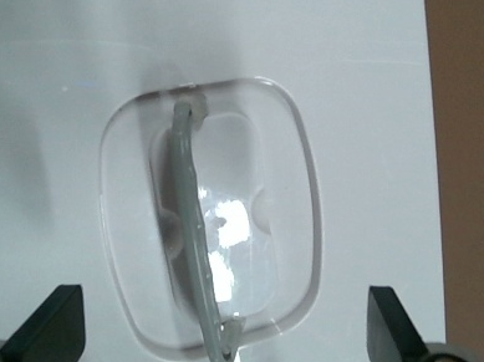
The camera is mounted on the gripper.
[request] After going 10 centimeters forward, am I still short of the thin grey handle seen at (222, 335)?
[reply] No
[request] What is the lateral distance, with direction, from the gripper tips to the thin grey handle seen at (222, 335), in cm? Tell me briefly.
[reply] Best guess: 0.8 centimeters to the left.
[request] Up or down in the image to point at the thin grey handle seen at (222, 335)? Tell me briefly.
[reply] Down from the camera's view.
